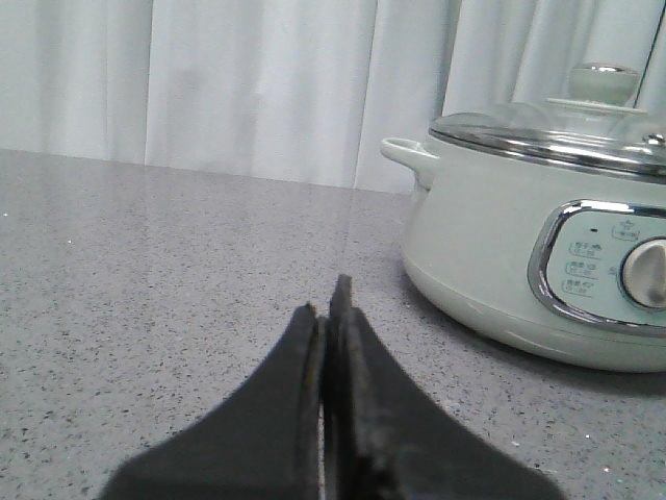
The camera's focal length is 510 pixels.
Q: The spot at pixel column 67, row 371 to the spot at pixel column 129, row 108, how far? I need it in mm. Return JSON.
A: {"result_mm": 546}
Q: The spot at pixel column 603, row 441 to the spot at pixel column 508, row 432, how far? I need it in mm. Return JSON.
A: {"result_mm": 51}
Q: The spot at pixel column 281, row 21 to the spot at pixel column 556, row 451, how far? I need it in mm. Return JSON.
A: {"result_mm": 633}
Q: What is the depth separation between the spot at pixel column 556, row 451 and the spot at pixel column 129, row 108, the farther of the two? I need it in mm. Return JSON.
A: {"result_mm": 479}
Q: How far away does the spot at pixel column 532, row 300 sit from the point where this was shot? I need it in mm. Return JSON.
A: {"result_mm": 313}
